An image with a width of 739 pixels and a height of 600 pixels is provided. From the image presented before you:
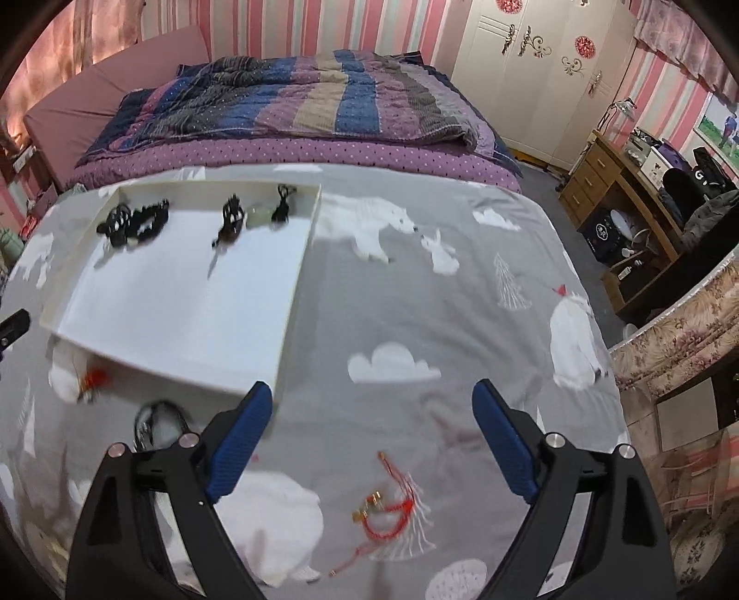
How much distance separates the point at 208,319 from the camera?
23.8cm

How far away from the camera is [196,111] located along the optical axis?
2.971ft

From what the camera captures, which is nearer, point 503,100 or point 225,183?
point 225,183

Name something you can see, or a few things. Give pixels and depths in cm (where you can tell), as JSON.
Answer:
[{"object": "floral-covered chair", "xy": [684, 346]}, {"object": "cloth-covered table", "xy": [416, 300], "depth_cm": 28.2}, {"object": "wooden desk", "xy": [614, 194]}, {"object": "black bracelet", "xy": [157, 423]}]

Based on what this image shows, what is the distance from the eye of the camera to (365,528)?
0.559 ft

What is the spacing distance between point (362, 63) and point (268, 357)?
2129mm

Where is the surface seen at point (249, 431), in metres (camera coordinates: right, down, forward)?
(-0.042, 0.045, 0.087)

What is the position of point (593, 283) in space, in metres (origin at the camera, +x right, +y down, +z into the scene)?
(1.473, -0.133, 1.459)

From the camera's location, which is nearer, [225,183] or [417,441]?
[417,441]

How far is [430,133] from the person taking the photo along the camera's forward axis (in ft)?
2.932

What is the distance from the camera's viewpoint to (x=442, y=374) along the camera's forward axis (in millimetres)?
247

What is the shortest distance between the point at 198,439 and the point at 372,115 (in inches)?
45.35

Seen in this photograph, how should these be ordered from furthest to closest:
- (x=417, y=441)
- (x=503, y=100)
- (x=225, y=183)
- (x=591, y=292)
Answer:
(x=503, y=100) → (x=591, y=292) → (x=225, y=183) → (x=417, y=441)

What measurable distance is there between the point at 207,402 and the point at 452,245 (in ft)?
1.006

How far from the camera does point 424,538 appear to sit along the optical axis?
16.9 cm

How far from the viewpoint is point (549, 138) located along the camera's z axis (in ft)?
6.280

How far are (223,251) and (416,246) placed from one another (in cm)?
21.6

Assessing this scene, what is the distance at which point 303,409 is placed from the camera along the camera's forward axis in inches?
8.44
